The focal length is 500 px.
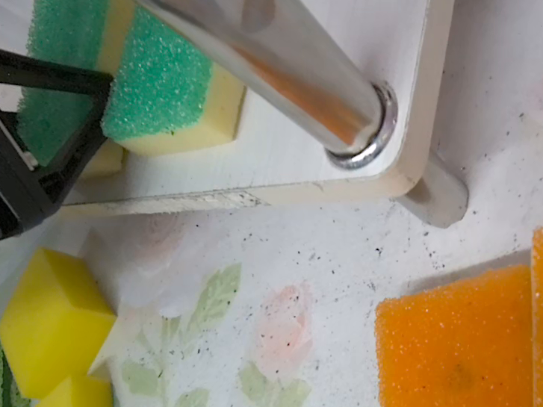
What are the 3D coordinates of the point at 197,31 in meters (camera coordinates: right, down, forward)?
(-0.014, -0.036, 0.141)

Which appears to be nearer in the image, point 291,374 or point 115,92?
point 291,374

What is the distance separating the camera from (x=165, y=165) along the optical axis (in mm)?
268

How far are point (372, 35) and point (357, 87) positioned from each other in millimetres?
36

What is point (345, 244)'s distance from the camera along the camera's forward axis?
10.19 inches

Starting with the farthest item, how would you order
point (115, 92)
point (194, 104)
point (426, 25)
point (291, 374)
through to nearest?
point (115, 92) → point (291, 374) → point (194, 104) → point (426, 25)

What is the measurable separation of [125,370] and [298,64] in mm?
272

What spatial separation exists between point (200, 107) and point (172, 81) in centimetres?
2.2

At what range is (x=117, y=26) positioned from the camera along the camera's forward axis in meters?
0.300

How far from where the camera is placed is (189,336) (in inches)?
12.85

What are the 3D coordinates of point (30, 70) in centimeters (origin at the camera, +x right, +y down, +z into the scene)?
(-9.0, -4.6, 26.2)

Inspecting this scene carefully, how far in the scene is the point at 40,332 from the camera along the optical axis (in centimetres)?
39.3

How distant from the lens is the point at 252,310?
0.294 m

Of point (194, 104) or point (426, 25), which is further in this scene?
point (194, 104)

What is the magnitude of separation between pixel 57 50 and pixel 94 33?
30 millimetres

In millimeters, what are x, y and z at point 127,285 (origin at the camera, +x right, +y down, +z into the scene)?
(-94, 58, 397)

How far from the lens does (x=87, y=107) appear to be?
0.963 ft

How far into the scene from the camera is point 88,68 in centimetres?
29.8

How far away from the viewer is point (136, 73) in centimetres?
26.8

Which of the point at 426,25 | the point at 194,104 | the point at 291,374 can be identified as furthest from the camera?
the point at 291,374

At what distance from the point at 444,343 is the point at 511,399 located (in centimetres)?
3.4
